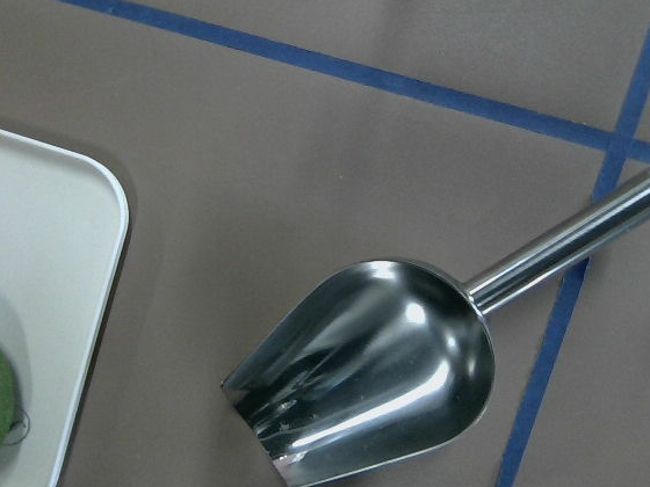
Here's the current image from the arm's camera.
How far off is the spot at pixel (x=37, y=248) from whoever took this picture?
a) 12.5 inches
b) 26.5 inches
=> a)
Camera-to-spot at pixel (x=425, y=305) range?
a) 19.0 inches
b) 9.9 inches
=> b)
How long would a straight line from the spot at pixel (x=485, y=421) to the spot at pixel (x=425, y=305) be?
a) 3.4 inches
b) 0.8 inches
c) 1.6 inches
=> a)
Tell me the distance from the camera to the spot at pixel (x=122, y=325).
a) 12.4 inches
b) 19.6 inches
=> a)
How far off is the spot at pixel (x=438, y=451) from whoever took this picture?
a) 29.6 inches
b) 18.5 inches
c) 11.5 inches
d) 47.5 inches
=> c)
